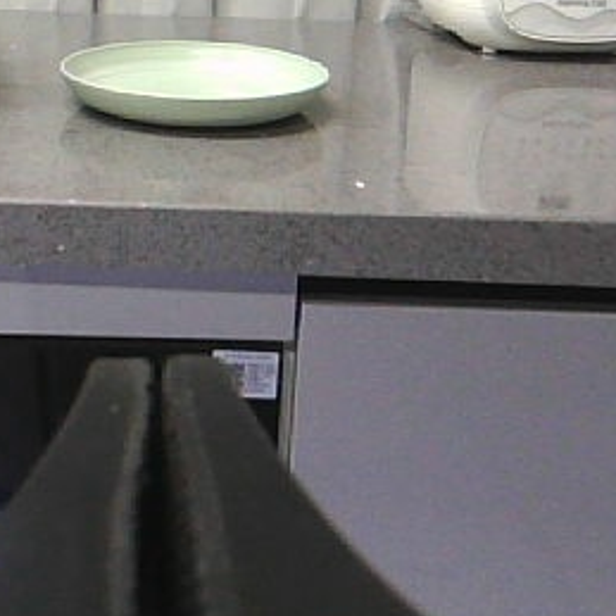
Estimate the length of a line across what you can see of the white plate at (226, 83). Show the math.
Real span ≈ 18.1 cm
Edges: (70, 83), (324, 83)
Span in the image = 324 - 70 = 254 px
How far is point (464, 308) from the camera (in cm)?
68.2
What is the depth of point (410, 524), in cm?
72.1
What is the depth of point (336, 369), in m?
0.69
